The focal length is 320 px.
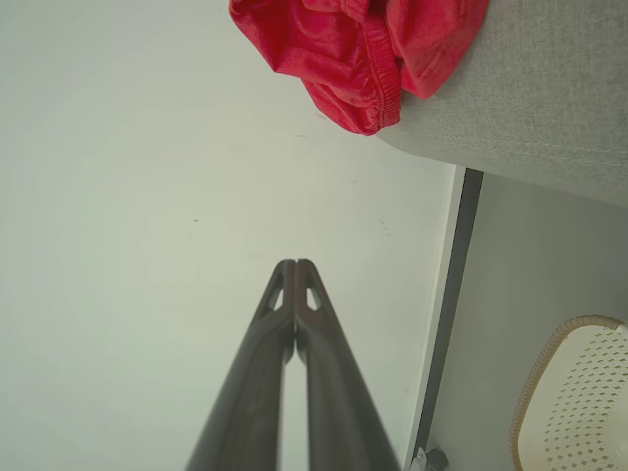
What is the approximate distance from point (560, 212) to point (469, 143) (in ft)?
1.20

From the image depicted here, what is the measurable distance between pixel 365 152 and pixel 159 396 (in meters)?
0.74

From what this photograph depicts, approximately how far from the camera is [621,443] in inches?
15.56

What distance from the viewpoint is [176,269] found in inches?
24.92

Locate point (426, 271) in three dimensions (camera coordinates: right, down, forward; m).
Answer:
(0.254, 0.082, 0.711)

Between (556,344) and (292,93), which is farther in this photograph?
(292,93)

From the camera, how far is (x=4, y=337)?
0.62 metres

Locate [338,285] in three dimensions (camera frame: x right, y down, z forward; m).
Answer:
(0.054, 0.111, 0.696)

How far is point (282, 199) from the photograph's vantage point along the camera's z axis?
61.3cm

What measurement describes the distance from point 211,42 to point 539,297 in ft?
2.22

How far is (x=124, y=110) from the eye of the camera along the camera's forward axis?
1.707ft

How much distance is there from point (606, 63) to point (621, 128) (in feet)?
0.09

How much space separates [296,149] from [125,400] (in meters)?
0.72

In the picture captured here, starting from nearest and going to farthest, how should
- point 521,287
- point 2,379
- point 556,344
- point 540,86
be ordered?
point 540,86
point 556,344
point 521,287
point 2,379

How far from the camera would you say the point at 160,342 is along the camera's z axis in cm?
68.8

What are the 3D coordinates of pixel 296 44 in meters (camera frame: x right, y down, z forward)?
(-0.013, -0.135, 0.232)

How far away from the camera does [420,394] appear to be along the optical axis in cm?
84.3

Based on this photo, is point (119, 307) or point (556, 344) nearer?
point (556, 344)

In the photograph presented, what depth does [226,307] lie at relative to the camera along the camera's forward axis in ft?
2.24

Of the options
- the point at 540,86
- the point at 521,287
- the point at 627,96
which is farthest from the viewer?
the point at 521,287

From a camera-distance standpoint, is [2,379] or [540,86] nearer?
[540,86]

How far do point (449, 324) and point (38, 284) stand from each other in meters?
0.91

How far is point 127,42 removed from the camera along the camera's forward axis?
488 mm
